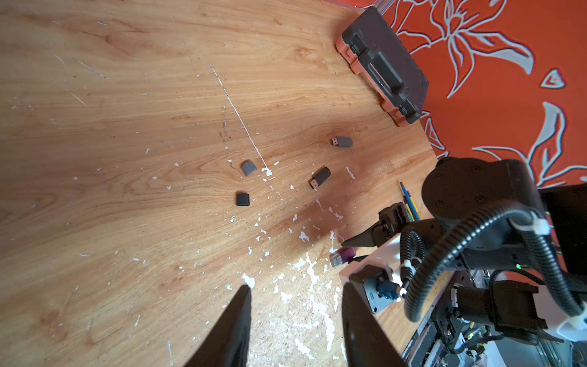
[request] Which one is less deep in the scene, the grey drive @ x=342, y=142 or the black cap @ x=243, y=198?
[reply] The black cap
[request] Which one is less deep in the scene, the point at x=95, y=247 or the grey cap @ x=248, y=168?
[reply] The point at x=95, y=247
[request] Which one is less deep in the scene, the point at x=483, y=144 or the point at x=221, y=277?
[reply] The point at x=221, y=277
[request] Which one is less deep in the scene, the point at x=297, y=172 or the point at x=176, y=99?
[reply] The point at x=176, y=99
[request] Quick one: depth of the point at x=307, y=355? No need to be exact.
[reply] 265 millimetres
